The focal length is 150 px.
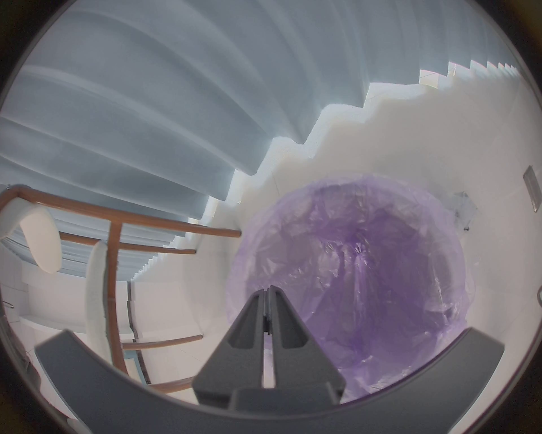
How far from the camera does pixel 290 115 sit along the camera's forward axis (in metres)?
0.328

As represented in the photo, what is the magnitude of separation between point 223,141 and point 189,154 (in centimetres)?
13.4

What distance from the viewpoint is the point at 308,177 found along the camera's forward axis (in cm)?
42.1

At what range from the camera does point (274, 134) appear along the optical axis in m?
0.462

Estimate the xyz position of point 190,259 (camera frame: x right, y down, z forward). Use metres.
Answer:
(-0.429, 0.227, 0.710)

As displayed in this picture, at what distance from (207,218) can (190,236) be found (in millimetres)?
172

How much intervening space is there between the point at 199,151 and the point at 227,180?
0.510 feet

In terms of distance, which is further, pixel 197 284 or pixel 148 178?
pixel 197 284

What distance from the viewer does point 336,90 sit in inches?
12.74

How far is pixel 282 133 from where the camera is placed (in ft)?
1.460

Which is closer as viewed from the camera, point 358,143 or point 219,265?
point 358,143

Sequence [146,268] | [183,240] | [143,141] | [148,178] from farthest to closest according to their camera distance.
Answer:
[146,268] > [183,240] > [148,178] > [143,141]

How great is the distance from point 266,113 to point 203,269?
67.7 centimetres

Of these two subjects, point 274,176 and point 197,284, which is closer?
point 274,176

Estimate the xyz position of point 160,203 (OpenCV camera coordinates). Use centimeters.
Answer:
(-44.5, -5.5, 50.6)

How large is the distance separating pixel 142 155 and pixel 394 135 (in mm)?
701

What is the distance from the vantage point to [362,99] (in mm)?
310

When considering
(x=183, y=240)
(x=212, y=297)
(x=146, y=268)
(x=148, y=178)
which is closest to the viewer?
(x=148, y=178)

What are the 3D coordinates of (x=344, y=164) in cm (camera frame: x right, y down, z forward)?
(20.5, -14.6, 36.3)

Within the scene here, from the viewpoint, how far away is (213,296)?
569 mm

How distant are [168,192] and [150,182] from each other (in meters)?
0.080

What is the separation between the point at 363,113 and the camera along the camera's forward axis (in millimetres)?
351

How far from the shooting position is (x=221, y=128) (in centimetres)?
34.5
